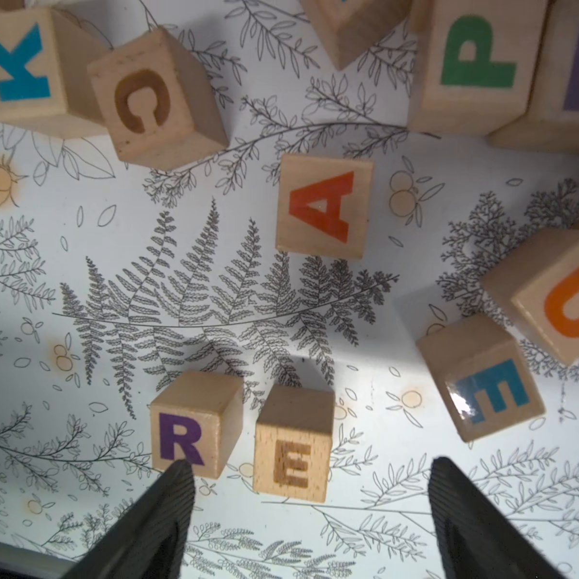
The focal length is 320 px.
Operator: Would the gripper be moving away from the green letter if it shifted to the right?
a) Yes
b) No
Robot: b
Operator: In relation to the pale block near (475, 358), is the white flower-print table cover near (47, 276) right or left in the image?
a) left
b) right
Robot: a
Operator: The green letter is the goal; which way does the white flower-print table cover near (47, 276) move relative to the camera: farther or closer?
a) farther
b) closer
Robot: b
Operator: Approaching the white flower-print table cover near (47, 276): gripper down or up in the image?
a) down
b) up
Robot: b
Operator: Picture-wise, does getting the pale block near (475, 358) to the green letter require moving it down or up?
a) up
b) down
Robot: a
